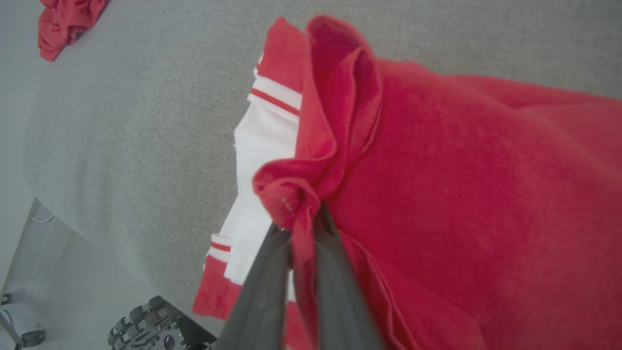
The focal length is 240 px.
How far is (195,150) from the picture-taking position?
0.195m

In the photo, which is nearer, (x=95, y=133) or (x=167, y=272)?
(x=167, y=272)

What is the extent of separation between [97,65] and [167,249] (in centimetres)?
27.4

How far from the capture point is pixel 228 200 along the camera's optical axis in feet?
0.578

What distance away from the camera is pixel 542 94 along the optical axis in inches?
4.26

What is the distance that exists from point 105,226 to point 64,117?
20.0 cm

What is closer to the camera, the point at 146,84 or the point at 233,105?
the point at 233,105

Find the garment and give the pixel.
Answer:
(437,194)

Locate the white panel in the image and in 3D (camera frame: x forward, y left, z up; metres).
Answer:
[264,145], at (0.141, 0.028, 0.029)

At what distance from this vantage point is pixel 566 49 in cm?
11.1

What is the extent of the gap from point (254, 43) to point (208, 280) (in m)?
0.183

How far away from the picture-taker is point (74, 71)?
0.318 m

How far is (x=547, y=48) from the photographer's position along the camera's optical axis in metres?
0.114

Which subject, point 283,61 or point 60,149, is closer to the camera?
point 283,61

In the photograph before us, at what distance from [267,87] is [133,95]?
0.625 ft

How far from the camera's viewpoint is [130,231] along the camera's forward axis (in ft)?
0.721

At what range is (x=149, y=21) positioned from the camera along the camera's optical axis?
0.258m

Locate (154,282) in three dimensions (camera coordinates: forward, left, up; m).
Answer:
(0.202, 0.135, -0.077)

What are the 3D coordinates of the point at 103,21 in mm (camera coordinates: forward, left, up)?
(302, 281, 232)
